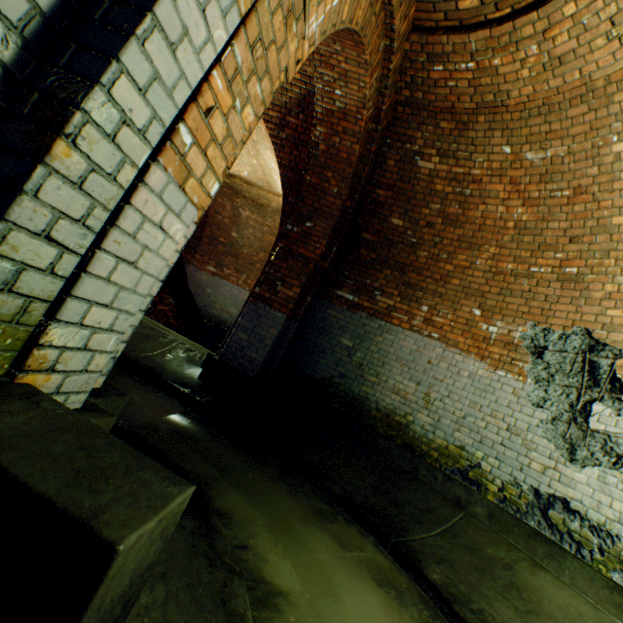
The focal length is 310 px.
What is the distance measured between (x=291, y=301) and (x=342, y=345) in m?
1.18

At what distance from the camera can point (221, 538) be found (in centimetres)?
171

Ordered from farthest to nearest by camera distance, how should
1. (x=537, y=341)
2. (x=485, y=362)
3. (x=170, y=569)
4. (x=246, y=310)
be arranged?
(x=246, y=310)
(x=485, y=362)
(x=537, y=341)
(x=170, y=569)

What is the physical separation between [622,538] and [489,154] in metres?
4.32

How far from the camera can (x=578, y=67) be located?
114 inches

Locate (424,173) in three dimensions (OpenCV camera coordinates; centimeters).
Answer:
(172, -209, 472)

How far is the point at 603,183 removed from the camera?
136 inches

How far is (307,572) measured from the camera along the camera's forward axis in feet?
6.56

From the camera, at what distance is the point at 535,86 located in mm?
3201

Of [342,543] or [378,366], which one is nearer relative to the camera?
[342,543]

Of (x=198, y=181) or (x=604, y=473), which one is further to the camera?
(x=604, y=473)

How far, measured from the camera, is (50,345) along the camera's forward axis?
1.06 metres

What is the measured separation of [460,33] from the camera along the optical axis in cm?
310

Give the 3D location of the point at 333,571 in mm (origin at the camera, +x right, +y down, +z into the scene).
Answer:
(151, 1791, 2143)

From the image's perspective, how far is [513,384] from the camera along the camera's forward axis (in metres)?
4.04

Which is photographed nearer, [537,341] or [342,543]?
[342,543]

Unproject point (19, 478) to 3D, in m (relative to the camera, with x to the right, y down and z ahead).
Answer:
(-0.61, 0.35, 0.65)

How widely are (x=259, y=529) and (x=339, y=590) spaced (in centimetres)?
63

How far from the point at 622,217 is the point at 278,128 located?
191 inches

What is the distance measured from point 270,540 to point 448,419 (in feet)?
10.3

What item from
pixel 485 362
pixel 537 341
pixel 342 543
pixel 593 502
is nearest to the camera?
pixel 342 543

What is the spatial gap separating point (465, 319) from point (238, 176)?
701 centimetres

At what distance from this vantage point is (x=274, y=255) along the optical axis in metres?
5.12
